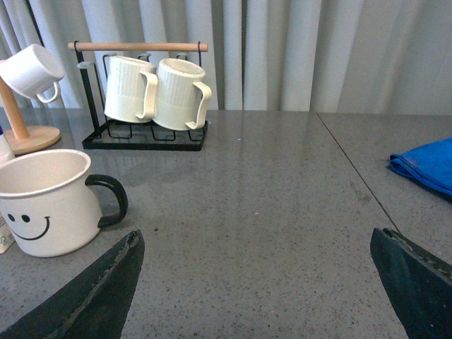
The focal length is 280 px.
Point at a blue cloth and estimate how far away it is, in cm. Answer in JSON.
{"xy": [428, 166], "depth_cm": 43.2}
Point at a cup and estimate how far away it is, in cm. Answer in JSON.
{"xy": [46, 200], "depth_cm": 26.2}
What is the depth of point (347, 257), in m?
0.30
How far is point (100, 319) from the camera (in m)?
0.07
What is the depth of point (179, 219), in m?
0.36
